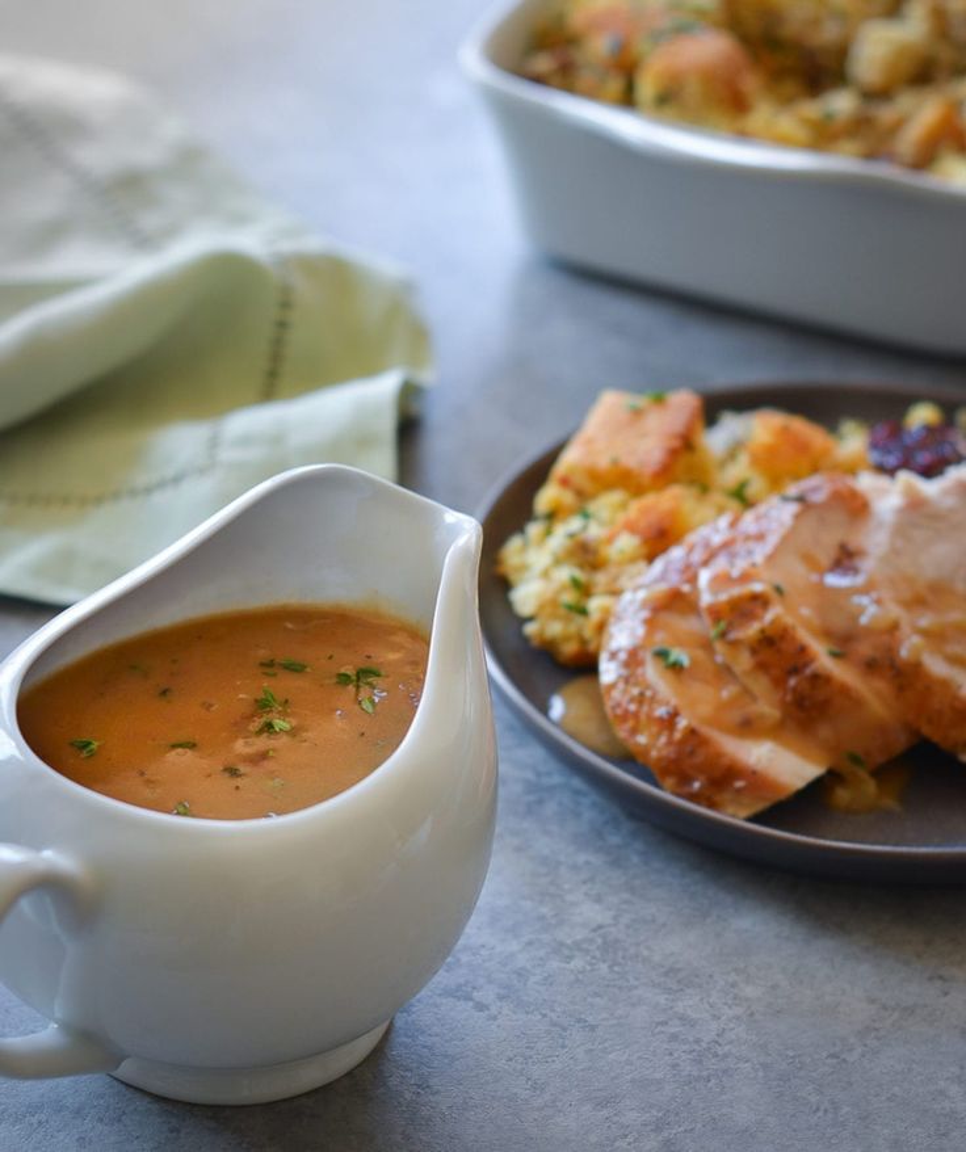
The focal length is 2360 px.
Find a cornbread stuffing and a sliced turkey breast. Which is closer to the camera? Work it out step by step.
Cornbread stuffing: pixel (649, 500), depth ≈ 76.6 cm
Sliced turkey breast: pixel (694, 694), depth ≈ 68.2 cm
Depths: 68.2 < 76.6
Closer to the camera: sliced turkey breast
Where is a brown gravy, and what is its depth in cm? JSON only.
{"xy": [231, 711], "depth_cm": 56.7}
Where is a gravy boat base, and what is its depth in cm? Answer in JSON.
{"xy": [248, 1077], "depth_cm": 58.3}
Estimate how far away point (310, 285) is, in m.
0.910
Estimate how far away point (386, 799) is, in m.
0.538
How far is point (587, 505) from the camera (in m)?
0.788
